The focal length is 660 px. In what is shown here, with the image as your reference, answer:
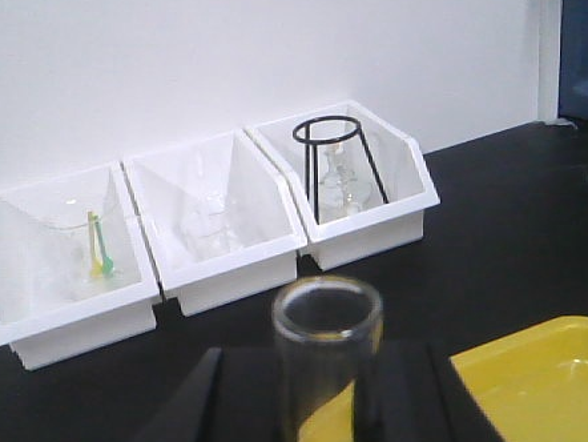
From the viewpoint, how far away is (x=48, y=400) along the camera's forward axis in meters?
0.623

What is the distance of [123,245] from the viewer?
0.711 metres

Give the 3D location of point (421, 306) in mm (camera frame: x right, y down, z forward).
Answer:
(128, 86, 654)

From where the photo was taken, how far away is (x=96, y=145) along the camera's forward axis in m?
0.810

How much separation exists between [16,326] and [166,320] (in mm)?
147

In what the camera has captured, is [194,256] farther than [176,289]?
Yes

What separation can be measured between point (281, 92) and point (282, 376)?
787 mm

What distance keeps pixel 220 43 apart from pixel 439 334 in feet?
1.445

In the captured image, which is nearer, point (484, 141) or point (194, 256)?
point (194, 256)

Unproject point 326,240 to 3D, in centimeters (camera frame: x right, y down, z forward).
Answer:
(3.5, 2.1, 69.4)

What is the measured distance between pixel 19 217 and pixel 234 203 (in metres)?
0.255

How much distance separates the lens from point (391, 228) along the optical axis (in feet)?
2.416

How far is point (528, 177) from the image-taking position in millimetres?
858

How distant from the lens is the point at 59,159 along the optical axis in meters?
0.802

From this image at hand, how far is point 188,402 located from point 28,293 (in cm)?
71.9

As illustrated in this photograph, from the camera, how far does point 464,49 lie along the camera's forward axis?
0.926 metres

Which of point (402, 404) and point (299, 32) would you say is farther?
point (299, 32)

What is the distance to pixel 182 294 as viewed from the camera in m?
0.682

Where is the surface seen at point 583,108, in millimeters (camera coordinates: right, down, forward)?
(427, -166, 959)

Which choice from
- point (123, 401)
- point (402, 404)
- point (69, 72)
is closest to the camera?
point (402, 404)

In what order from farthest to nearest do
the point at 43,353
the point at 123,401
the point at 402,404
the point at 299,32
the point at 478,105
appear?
the point at 478,105 > the point at 299,32 > the point at 43,353 > the point at 123,401 > the point at 402,404

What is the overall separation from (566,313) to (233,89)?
1.562 ft

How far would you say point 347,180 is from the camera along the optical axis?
804 mm
